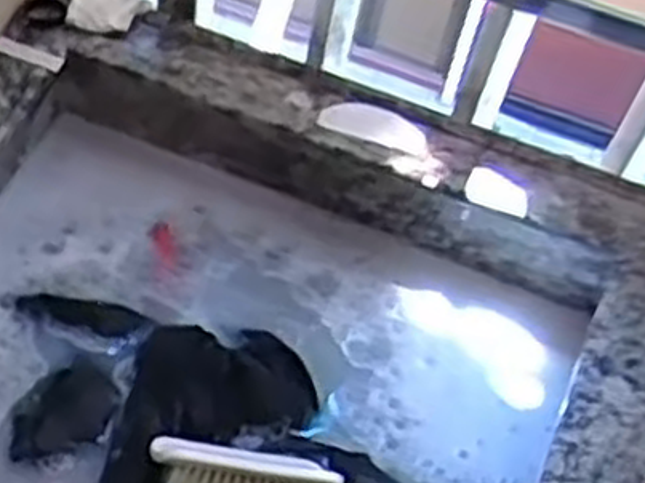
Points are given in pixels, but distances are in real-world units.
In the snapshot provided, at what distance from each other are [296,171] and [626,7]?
0.301m

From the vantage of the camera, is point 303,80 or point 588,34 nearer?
point 588,34

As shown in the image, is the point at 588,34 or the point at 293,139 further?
the point at 293,139

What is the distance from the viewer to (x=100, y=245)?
0.964 meters

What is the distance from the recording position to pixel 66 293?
948mm

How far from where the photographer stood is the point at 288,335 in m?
0.955

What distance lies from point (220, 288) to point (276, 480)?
20.9 centimetres

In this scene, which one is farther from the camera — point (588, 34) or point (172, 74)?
point (172, 74)

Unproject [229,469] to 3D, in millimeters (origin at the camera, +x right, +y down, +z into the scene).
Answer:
(-67, 165, 811)

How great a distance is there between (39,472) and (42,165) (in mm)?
302

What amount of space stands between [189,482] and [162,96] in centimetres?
34.4

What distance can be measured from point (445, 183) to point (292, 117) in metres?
0.134

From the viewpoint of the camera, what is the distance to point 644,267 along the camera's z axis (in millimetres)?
881

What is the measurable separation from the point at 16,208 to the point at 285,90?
26.2 centimetres

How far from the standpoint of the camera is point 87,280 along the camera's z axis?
3.130ft

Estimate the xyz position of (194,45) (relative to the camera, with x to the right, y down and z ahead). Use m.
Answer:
(-0.110, -0.167, 0.971)

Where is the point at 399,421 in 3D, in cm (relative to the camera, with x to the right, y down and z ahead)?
(6.1, 14.5, 92.1)

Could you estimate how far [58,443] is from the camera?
2.841ft

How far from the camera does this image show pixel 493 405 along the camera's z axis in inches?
37.33

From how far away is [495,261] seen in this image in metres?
1.013

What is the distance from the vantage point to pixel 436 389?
95.0 centimetres
